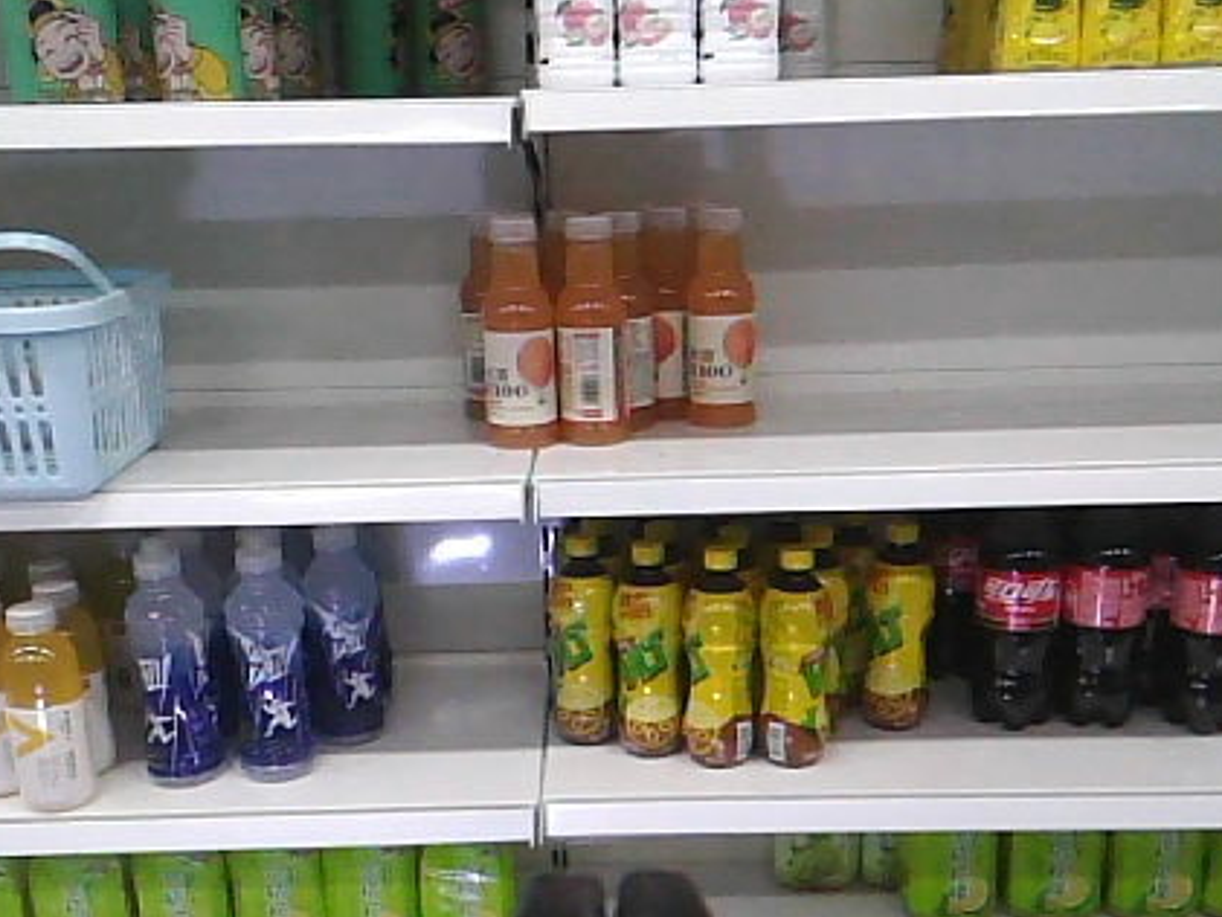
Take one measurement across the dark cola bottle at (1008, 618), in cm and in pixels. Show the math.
True span ≈ 7.1 cm
Edges: (976, 616), (1054, 623)
Span in the image = sqrt((1054 - 976)^2 + (623 - 616)^2) = 78 px
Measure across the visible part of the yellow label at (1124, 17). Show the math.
True span ≈ 6.0 cm
Edges: (1084, 17), (1159, 17)
Span in the image = 1159 - 1084 = 75 px
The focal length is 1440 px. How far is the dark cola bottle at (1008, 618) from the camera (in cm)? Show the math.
Distance = focal length * true span / span in the image = 1440 * 7.1 / 78 = 131.1 cm
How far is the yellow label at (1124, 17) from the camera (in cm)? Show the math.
Distance = focal length * true span / span in the image = 1440 * 6.0 / 75 = 115.2 cm
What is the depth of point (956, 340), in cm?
147.8
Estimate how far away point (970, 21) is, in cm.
124.7
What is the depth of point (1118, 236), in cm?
144.3
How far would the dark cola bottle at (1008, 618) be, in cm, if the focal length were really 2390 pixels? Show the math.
Distance = focal length * true span / span in the image = 2390 * 7.1 / 78 = 217.6 cm
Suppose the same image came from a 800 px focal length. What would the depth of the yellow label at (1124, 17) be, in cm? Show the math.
Distance = focal length * true span / span in the image = 800 * 6.0 / 75 = 64.0 cm
